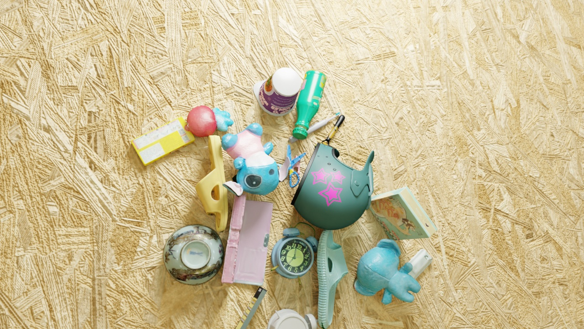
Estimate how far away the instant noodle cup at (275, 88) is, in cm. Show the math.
Endpoints: (260, 106), (302, 79)
Actual size ≈ 14.4 cm
Size in the image = √((302 - 260)² + (106 - 79)²) = 50 px
Focal length ≈ 420 px
Distance = focal length × actual size / size in the image = 420 × 14.4 / 50 = 121.0 cm
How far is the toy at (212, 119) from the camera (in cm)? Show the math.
Endpoints: (186, 121), (233, 121)
Actual size ≈ 12.9 cm
Size in the image = 233 - 186 = 47 px
Distance = focal length × actual size / size in the image = 420 × 12.9 / 47 = 115.3 cm
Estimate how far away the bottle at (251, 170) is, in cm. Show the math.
Endpoints: (232, 178), (273, 178)
Actual size ≈ 11.4 cm
Size in the image = 273 - 232 = 41 px
Distance = focal length × actual size / size in the image = 420 × 11.4 / 41 = 116.8 cm
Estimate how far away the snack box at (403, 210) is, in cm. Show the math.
Endpoints: (384, 192), (417, 238)
Actual size ≈ 15.9 cm
Size in the image = √((417 - 384)² + (238 - 192)²) = 57 px
Distance = focal length × actual size / size in the image = 420 × 15.9 / 57 = 117.2 cm
